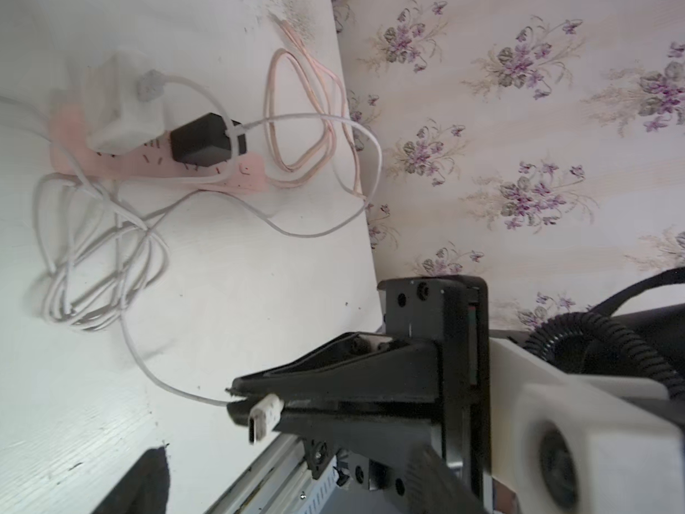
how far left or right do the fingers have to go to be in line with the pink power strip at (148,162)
123 millimeters to the left.
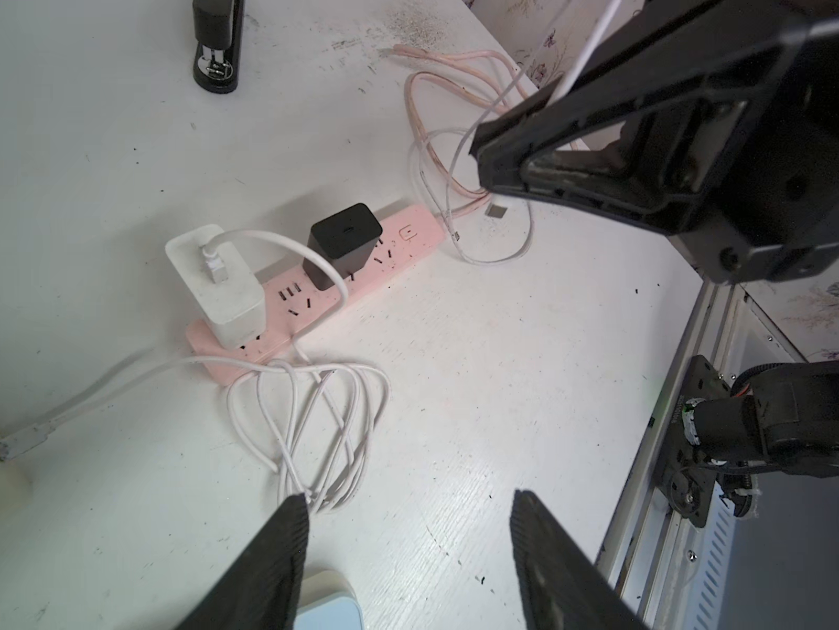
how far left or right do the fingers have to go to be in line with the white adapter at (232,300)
100 millimeters to the left.
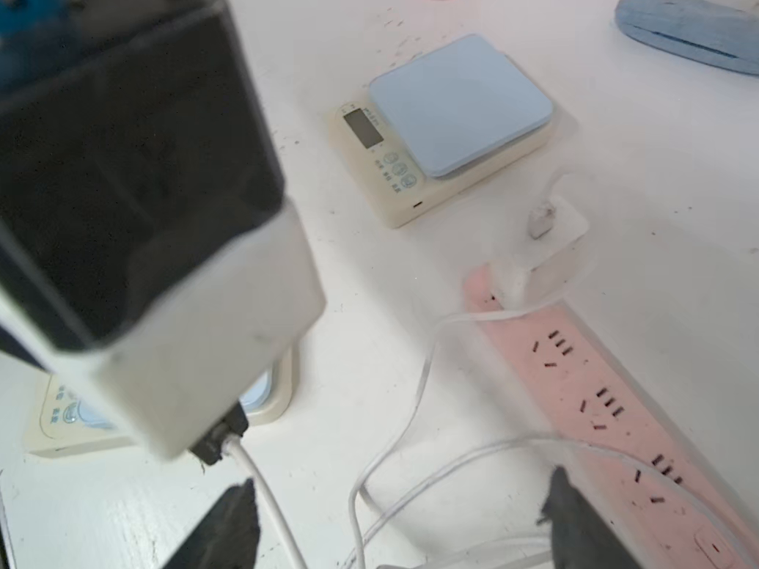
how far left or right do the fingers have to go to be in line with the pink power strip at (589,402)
116 millimeters to the right.
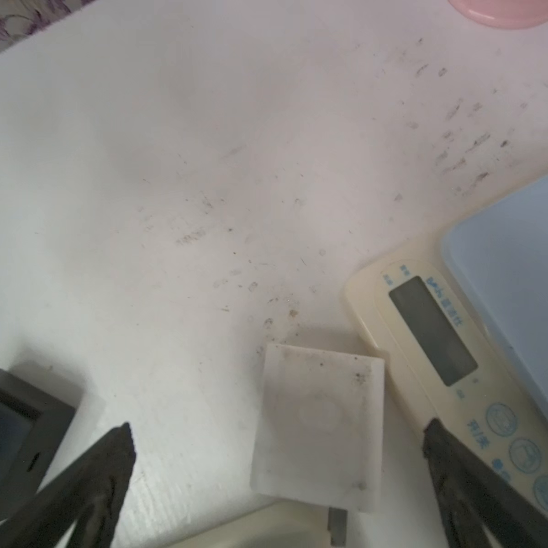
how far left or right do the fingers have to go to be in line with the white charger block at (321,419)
20 millimeters to the right.
